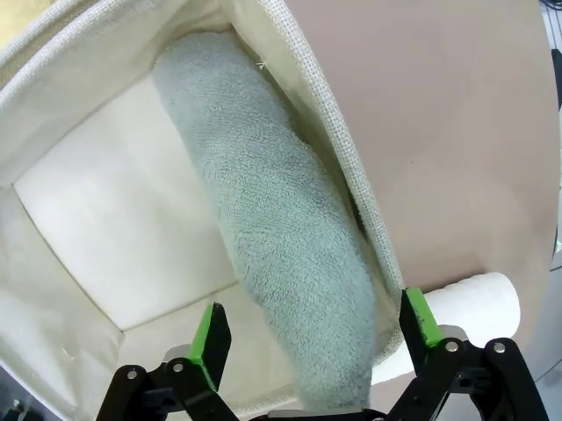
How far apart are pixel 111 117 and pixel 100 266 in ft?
0.472

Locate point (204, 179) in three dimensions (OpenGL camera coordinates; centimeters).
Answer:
(-4.0, 1.8, -16.4)

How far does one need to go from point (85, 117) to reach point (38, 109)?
0.305ft

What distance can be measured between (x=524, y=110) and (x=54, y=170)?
0.469 m

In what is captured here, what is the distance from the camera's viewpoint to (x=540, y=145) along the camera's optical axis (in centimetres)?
27.3

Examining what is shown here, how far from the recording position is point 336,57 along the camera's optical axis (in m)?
0.227

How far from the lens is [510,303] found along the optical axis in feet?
0.902

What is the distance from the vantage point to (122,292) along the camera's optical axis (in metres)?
0.289

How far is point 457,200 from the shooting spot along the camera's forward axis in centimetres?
29.0

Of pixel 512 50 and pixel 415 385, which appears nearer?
pixel 415 385

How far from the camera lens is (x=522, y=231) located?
318 millimetres

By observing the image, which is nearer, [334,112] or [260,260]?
[334,112]

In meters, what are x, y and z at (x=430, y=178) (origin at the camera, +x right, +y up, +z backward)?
(0.143, 0.033, -0.276)

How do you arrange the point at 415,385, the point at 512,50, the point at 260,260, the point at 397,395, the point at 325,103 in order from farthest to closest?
the point at 397,395
the point at 512,50
the point at 260,260
the point at 325,103
the point at 415,385

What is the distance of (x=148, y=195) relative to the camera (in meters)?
0.253

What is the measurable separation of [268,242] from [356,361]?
61mm

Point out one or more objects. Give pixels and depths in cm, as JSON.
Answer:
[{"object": "light teal towel", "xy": [273, 219], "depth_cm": 13.7}]

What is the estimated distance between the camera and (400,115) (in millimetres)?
250
